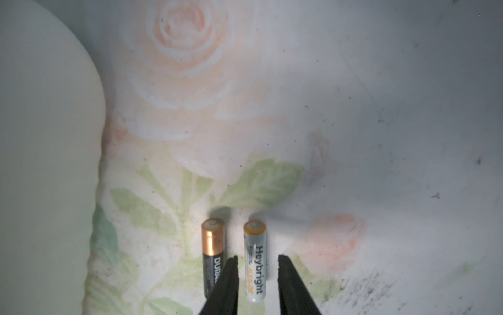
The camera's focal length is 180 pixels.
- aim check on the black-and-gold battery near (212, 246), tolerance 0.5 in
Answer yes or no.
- no
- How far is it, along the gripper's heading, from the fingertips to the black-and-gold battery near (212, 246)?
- Approx. 0.011 m.
